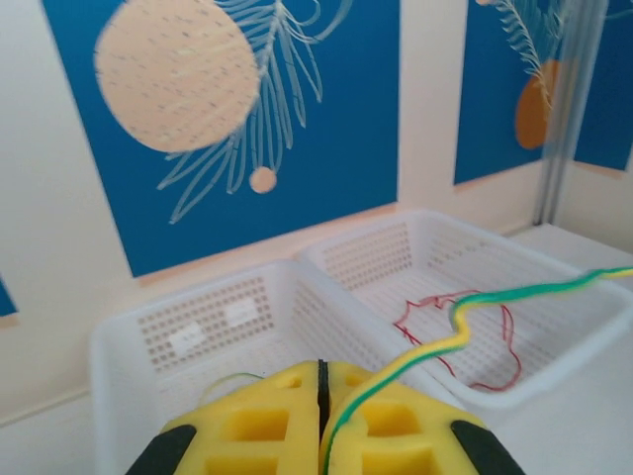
Q: Could you estimate how far the surface at <195, 341> is from the camera (centimeters)? No need to be exact.
A: 50 centimetres
Q: What depth does the camera see the surface at <169, 341> at (centimeters)? No need to be exact.
A: 49 centimetres
Q: Estimate the camera's range to the surface at <463, 284>. Give it in centimeters. No need to be exact.
A: 60 centimetres
Q: What distance is the surface at <62, 390> from the camera at (centimeters)? No need to be exact.
A: 49 centimetres
Q: For this image, determine the depth of the surface at <122, 164>. Give it in centimeters. No need to be exact.
A: 44 centimetres
Q: Where along the depth axis is the surface at <408, 75>, counting from the camera (centimeters)? No need to be exact.
A: 57 centimetres
